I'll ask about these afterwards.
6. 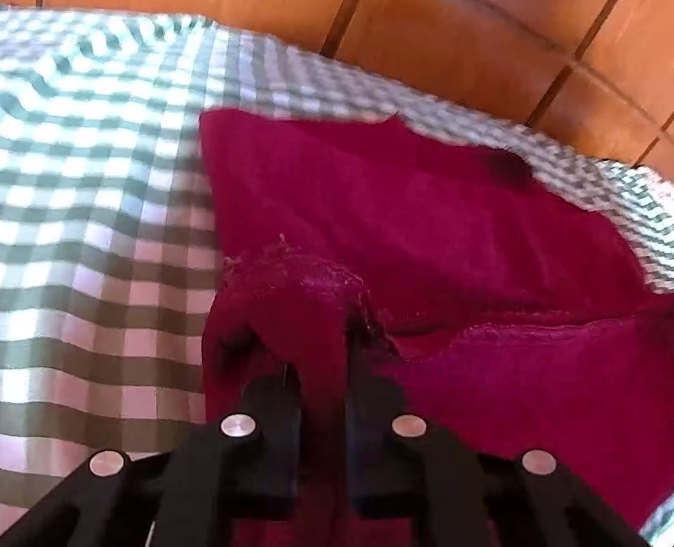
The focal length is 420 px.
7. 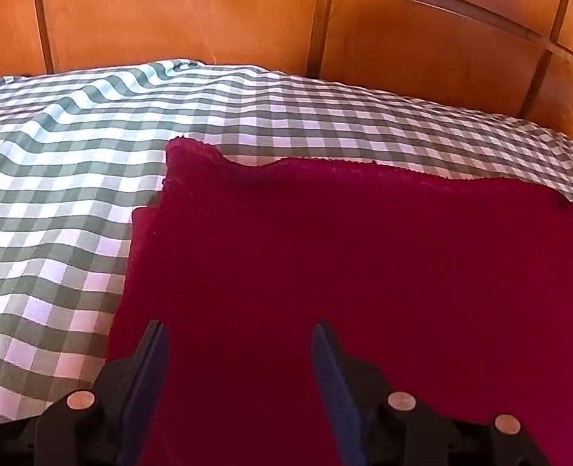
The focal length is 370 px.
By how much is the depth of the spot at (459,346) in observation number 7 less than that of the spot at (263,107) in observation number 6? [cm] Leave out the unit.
13.9
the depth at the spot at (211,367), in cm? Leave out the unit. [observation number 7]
15.6
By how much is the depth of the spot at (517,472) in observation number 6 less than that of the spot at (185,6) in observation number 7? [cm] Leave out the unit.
34.6
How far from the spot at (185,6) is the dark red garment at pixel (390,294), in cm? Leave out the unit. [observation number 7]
43.6
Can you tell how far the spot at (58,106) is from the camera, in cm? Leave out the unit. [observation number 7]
29.0
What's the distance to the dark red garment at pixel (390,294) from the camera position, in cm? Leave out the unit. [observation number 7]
19.9
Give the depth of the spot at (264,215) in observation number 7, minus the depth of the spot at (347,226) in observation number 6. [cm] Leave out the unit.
-3.5
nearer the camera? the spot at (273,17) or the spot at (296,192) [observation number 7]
spot at (296,192)
